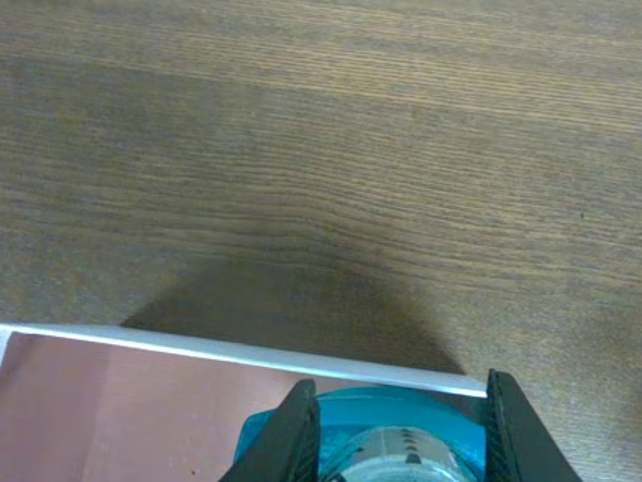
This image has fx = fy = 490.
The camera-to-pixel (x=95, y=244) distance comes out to 28.5 centimetres.
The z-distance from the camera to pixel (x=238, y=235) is 27.9 centimetres.
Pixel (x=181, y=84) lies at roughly 30.0 centimetres from the camera.
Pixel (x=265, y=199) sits 28.1 centimetres from the camera.
